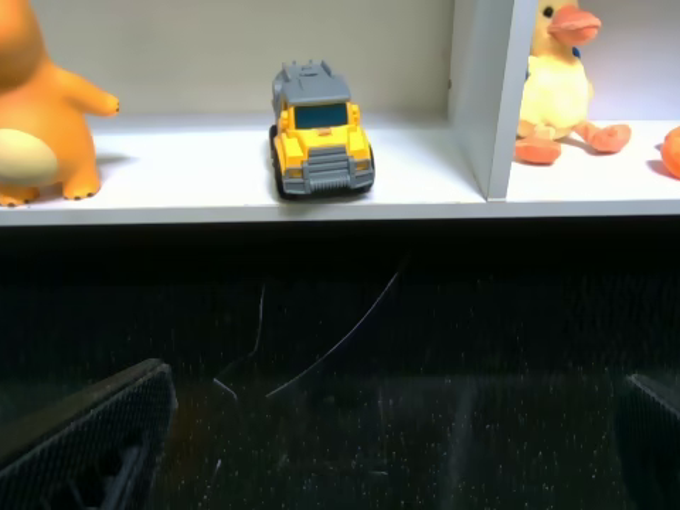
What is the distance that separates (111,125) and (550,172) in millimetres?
388

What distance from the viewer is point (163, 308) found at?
36.2 cm

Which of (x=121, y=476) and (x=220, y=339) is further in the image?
(x=220, y=339)

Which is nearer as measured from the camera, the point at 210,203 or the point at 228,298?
the point at 210,203

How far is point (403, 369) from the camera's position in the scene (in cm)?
29.7

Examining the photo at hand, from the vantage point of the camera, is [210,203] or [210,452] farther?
[210,203]

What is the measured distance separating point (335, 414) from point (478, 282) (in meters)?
0.167

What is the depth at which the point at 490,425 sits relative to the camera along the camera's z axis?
0.256 metres

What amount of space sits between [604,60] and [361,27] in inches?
8.38

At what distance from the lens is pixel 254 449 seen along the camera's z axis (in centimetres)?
25.5

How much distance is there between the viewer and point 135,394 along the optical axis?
88 mm

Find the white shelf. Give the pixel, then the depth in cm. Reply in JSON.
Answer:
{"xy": [210, 213], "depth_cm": 30.2}

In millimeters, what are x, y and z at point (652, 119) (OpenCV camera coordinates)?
(290, -126, 405)

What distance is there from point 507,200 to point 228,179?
192 millimetres

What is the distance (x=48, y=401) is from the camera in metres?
0.293

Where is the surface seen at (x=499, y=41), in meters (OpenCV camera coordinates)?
(0.093, -0.124, 0.260)

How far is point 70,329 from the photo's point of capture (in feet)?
1.141

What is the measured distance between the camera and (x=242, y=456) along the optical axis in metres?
0.252
